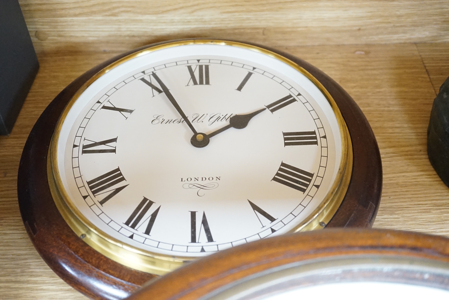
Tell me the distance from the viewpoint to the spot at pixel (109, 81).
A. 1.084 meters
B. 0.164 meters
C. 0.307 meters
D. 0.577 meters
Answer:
D.
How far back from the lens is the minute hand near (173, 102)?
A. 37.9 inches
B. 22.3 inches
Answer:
B.
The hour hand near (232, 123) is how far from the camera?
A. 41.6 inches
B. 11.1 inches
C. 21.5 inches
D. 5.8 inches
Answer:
C.
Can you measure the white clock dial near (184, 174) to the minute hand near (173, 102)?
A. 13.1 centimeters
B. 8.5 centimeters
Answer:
B.
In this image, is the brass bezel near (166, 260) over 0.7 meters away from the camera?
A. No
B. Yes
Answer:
A.
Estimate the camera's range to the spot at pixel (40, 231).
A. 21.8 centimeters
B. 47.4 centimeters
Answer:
B.
